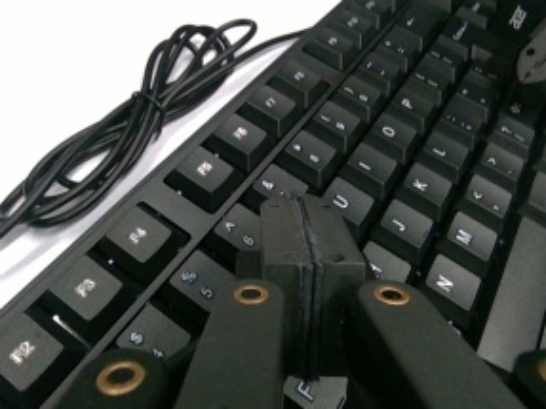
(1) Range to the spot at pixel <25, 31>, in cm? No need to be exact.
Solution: about 18 cm
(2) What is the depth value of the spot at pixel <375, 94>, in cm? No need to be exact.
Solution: about 16 cm
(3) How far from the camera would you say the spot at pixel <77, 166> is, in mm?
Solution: about 145 mm
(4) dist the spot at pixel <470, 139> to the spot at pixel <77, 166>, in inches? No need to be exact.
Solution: about 6 in
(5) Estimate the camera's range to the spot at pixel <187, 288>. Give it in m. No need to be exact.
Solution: about 0.11 m
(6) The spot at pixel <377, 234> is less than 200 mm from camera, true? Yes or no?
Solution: yes
